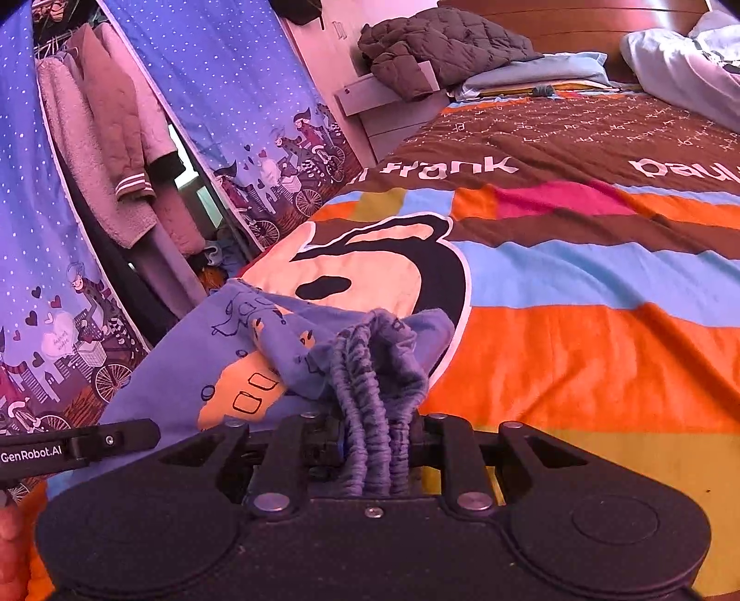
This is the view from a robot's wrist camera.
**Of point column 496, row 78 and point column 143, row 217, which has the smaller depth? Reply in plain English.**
Comparing point column 496, row 78 with point column 143, row 217, the nearer to the camera is point column 143, row 217.

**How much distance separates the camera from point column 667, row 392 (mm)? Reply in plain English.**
Looking through the camera, point column 667, row 392 is about 122 millimeters away.

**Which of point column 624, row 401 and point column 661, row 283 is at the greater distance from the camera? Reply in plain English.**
Out of point column 624, row 401 and point column 661, row 283, the one further from the camera is point column 661, row 283.

